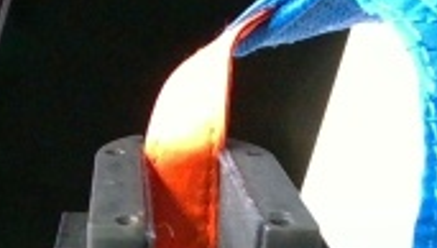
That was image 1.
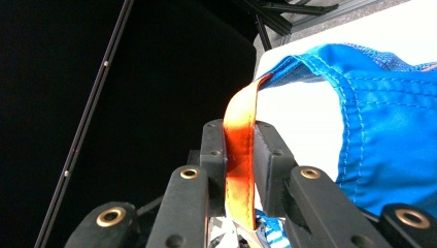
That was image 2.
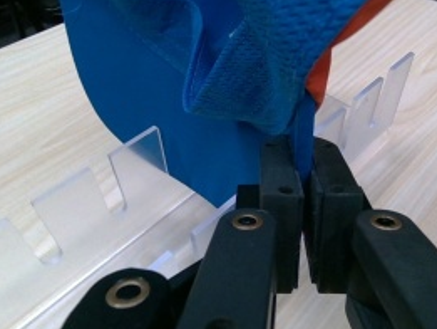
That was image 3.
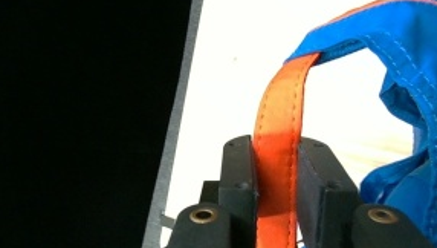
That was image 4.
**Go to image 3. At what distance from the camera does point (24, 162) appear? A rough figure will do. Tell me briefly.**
Estimated at 288 millimetres.

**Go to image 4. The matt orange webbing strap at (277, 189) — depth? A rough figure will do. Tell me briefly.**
It's about 108 millimetres away.

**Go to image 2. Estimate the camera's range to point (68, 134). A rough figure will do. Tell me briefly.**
1010 millimetres.

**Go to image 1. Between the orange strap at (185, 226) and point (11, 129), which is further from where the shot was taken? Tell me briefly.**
That's point (11, 129).

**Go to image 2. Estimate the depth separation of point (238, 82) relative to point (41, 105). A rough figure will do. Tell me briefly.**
Estimated 543 millimetres.

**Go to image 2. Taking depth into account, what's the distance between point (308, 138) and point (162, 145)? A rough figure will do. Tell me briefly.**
Estimated: 934 millimetres.

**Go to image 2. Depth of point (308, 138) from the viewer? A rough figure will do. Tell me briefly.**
Approximately 470 millimetres.

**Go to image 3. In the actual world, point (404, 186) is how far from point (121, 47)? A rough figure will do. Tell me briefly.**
I'd say 193 millimetres.

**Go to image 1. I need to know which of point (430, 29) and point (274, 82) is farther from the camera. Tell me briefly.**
That would be point (274, 82).

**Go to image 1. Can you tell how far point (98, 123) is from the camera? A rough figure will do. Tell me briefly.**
1242 millimetres or so.

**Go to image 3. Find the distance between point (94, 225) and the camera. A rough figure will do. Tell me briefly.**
205 millimetres from the camera.

